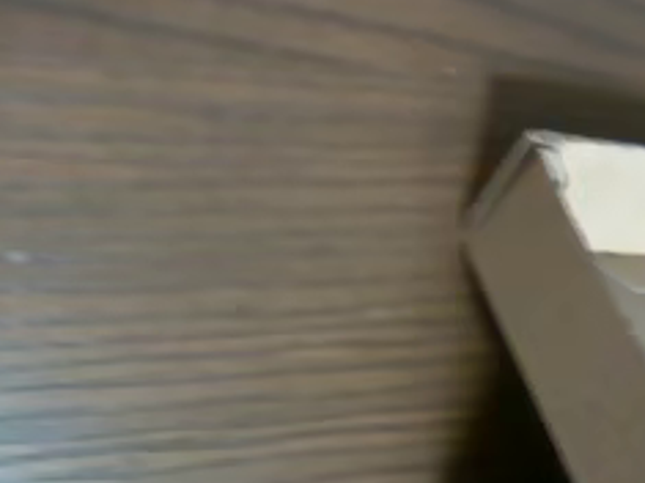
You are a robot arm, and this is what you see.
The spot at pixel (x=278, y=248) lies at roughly 24.0 centimetres from the camera.
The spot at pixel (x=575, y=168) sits 26.3 centimetres from the camera.
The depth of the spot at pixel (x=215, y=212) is 22.9 centimetres.
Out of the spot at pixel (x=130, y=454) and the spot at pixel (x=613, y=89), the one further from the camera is the spot at pixel (x=613, y=89).
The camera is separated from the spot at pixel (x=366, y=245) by 25.5 centimetres.
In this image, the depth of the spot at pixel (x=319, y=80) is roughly 24.0 centimetres.
